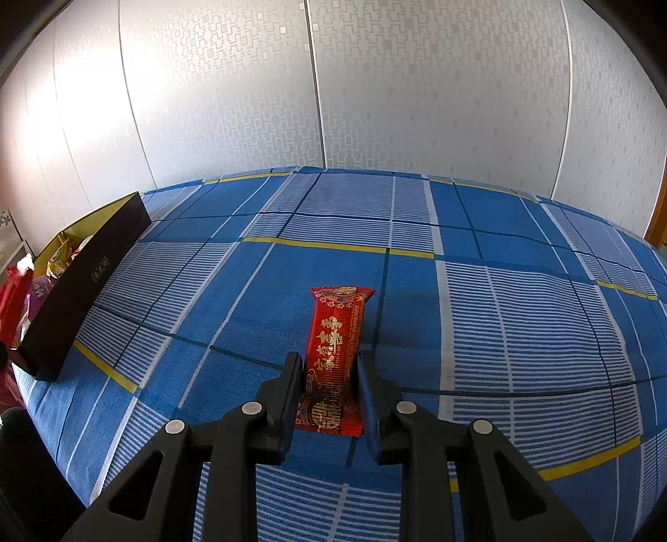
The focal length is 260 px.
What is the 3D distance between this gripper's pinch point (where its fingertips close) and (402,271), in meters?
0.09

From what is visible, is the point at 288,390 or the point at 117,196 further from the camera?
the point at 117,196

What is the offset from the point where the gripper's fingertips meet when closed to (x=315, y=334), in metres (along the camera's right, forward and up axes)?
(-0.007, -0.007, 0.015)

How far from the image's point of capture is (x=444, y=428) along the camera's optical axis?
66 millimetres

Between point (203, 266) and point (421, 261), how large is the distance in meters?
0.18

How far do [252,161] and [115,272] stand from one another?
27.7 cm

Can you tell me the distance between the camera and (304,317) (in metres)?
0.15

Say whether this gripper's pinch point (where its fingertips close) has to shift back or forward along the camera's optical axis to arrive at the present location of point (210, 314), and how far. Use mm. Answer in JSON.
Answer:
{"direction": "forward", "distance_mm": 33}

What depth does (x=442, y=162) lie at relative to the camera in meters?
0.32

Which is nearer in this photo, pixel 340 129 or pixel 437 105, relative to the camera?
pixel 437 105

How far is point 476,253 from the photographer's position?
184 mm

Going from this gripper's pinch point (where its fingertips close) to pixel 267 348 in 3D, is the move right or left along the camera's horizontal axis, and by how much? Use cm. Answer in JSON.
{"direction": "left", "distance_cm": 3.6}

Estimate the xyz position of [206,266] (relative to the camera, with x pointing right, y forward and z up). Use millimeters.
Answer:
(-104, 202, 21)

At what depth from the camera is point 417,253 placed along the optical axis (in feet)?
0.62

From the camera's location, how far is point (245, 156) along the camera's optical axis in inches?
14.73

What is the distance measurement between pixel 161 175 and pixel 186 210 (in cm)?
24.3

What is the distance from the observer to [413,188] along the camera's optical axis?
0.27m

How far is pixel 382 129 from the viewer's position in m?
0.30

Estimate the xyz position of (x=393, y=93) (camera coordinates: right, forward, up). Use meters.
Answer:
(0.088, 0.262, 0.266)

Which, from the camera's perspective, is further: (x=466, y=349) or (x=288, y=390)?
(x=466, y=349)

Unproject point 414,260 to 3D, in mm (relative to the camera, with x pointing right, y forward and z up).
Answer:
(64, 184, 23)

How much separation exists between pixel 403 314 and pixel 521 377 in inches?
3.27

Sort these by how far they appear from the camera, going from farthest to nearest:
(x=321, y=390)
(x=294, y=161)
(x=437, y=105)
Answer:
(x=294, y=161)
(x=437, y=105)
(x=321, y=390)

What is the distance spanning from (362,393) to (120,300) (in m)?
0.23

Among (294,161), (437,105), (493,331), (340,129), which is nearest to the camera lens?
(493,331)

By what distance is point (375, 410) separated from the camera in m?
0.08

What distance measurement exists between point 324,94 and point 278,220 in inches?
8.50
